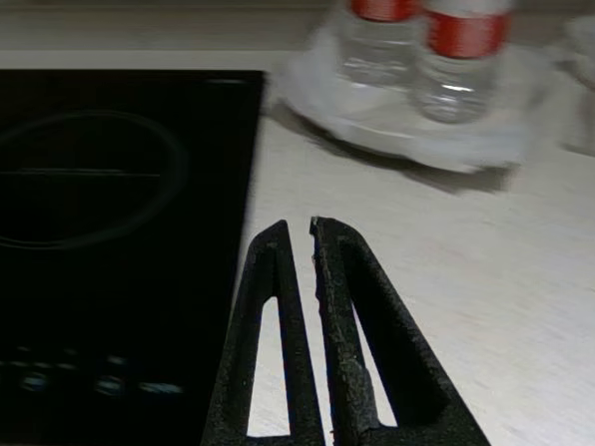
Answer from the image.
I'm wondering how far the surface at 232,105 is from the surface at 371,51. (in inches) 5.4
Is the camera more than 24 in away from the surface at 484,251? No.
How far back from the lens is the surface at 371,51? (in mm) 572
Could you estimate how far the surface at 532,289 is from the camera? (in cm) 44.7
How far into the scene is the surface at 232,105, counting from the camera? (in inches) 24.1
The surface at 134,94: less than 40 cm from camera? No.
